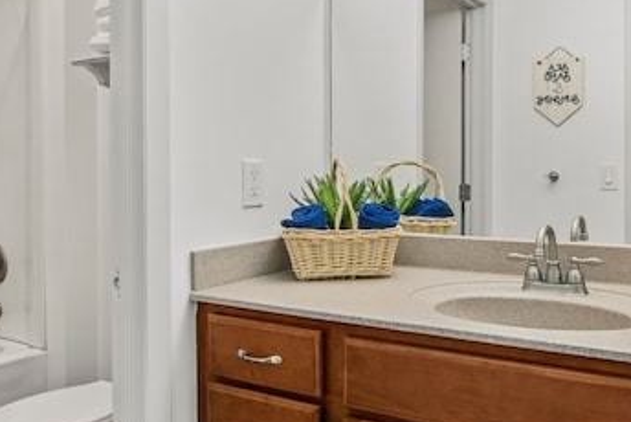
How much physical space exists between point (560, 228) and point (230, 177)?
0.90 meters

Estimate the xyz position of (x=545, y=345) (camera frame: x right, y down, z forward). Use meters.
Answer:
(0.39, 0.23, 1.03)

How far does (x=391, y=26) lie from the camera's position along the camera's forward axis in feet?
6.17

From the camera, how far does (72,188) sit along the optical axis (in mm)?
2735

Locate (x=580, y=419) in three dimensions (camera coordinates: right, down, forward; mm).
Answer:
(441, 345, 1000)

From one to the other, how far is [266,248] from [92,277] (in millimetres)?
1316

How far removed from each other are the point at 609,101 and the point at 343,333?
0.92 metres

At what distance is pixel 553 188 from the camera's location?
1.63 m

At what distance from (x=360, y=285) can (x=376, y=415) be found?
15.7 inches

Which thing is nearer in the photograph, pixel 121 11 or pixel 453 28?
pixel 121 11

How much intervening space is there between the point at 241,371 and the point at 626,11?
1.31 m

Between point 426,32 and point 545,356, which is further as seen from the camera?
point 426,32

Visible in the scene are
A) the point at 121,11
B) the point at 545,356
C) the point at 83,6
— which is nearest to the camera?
the point at 545,356

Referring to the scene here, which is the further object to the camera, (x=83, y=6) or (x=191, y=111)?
(x=83, y=6)

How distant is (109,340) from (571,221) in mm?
2003

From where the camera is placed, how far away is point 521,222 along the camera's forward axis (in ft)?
5.50

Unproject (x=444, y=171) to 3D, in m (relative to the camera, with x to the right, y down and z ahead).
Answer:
(0.40, -0.12, 1.83)

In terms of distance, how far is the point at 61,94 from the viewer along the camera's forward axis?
2680mm

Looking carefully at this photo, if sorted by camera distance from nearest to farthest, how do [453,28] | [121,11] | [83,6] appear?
[121,11] → [453,28] → [83,6]

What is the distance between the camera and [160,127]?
1473 mm

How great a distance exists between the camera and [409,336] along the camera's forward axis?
3.93 ft

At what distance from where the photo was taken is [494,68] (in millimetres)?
1709

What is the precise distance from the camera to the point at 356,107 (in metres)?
1.96
